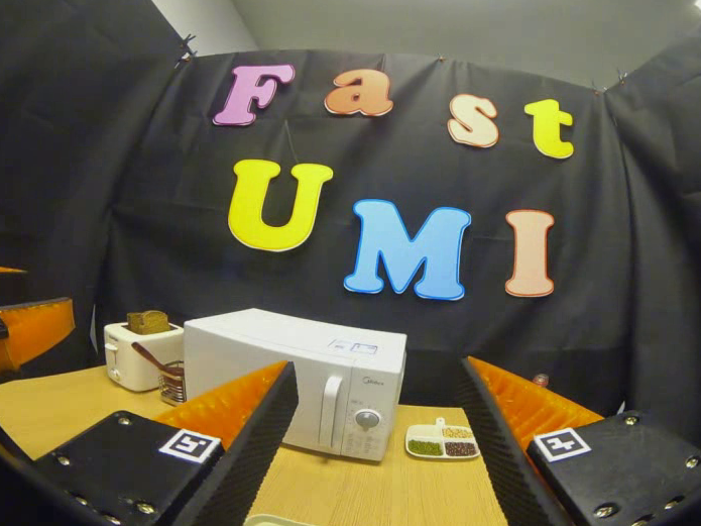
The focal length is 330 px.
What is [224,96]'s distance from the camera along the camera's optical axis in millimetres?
1033

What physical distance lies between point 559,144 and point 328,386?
1.068 metres

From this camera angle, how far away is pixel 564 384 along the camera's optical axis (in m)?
0.770

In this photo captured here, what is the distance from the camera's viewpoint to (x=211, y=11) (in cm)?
148.5

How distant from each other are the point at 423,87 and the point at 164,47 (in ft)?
3.918

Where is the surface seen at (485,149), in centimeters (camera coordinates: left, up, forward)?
(-42.6, 39.9, 89.2)

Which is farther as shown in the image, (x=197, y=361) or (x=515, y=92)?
(x=515, y=92)

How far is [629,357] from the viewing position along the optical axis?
2.101ft

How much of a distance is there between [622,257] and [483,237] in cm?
48.7

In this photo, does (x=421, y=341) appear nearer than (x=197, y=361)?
No

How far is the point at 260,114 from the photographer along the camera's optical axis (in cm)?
101.1

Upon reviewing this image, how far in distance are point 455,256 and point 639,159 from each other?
29.30 inches

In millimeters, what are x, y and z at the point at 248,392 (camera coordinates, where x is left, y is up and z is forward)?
(44, -63, 123)

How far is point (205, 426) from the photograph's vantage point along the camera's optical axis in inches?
3.58

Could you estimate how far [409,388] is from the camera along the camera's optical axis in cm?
85.8

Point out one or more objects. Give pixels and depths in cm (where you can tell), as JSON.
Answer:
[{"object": "white toaster", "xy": [132, 360], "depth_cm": 55.8}, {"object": "small glass holder", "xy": [171, 383]}]

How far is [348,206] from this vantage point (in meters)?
0.928
